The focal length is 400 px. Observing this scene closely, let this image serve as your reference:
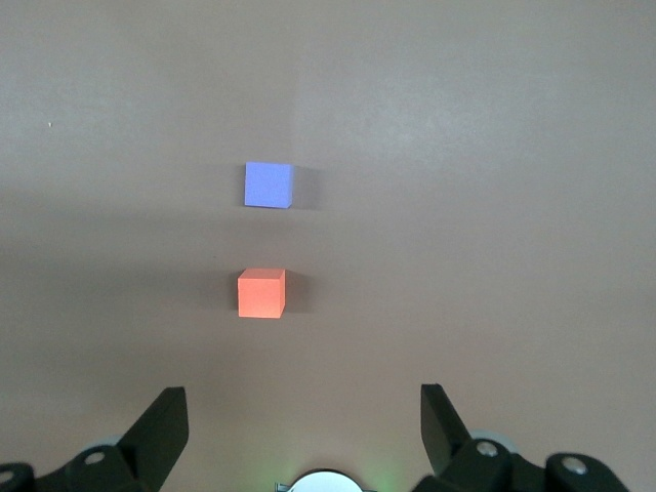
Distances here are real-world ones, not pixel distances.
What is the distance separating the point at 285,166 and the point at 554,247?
17.15 inches

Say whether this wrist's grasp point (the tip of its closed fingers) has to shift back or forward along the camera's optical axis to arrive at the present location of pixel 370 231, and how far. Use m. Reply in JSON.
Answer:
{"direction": "forward", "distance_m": 0.460}

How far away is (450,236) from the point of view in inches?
24.49

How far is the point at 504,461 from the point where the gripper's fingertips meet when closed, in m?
0.085

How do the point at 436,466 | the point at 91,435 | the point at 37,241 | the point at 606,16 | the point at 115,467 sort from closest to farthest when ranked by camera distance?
the point at 115,467
the point at 436,466
the point at 606,16
the point at 37,241
the point at 91,435

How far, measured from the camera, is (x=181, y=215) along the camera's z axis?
0.626 m

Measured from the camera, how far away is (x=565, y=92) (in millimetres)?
573

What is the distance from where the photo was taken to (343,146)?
1.959 ft

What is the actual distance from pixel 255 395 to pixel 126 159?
44.3cm

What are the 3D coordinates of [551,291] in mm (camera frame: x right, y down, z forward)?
(357, 71, 636)

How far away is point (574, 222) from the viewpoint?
0.613m

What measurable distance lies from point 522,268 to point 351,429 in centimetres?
40.2

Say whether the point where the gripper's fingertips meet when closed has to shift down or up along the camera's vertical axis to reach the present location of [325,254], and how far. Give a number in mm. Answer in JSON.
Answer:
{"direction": "up", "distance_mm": 48}

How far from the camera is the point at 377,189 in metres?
0.609

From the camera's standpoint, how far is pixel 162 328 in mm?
667

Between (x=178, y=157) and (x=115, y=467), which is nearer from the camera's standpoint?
(x=115, y=467)

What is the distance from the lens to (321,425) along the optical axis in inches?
27.54

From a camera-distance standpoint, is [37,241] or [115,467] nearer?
[115,467]

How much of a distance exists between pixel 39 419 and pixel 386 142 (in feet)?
2.554

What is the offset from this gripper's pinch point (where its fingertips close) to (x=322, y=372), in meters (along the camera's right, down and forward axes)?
(-0.003, 0.154, 0.514)

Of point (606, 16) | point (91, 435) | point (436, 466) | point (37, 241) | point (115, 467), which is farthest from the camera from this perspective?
point (91, 435)

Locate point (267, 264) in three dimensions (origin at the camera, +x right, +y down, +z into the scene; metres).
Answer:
(-0.102, 0.028, 0.640)

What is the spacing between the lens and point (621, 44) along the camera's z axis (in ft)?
1.832

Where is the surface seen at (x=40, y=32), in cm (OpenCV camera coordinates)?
(-42.3, -31.4, 57.4)

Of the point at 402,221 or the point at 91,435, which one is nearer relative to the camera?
the point at 402,221

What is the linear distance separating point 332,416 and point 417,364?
17.7 centimetres

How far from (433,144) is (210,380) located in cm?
53.7
